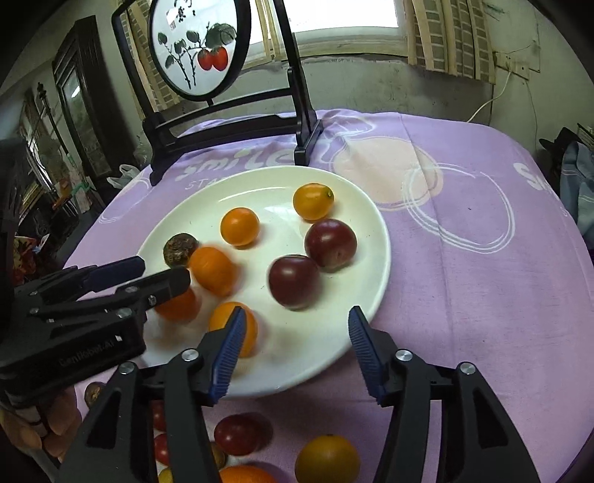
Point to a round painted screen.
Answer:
(201, 48)

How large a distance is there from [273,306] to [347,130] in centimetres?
33.4

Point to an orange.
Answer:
[243,476]

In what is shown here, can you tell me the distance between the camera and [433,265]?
17.4cm

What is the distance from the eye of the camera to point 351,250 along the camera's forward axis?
0.171 m

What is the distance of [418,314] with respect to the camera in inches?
6.09

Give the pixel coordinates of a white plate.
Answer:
(371, 223)

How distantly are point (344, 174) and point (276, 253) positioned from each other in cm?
14.4

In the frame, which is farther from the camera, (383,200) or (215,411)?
(383,200)

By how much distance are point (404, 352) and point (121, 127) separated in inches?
69.86

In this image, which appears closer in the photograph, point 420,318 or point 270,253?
point 420,318

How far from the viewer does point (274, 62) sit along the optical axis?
70.7 centimetres

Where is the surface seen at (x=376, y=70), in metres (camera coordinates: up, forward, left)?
(0.715, 0.643, -0.306)

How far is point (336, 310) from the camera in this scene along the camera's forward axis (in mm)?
164

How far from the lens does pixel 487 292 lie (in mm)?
143

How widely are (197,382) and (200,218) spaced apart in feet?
0.787

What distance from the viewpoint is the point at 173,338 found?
0.549 ft

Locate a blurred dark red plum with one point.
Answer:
[293, 281]

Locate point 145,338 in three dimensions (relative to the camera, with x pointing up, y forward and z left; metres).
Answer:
(-0.073, 0.155, 0.132)

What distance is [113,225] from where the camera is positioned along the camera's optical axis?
1.104ft

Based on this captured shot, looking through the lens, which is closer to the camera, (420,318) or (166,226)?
(420,318)

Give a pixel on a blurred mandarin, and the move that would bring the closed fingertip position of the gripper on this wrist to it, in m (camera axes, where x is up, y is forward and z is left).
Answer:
(212,270), offset (0.022, 0.044, 0.069)
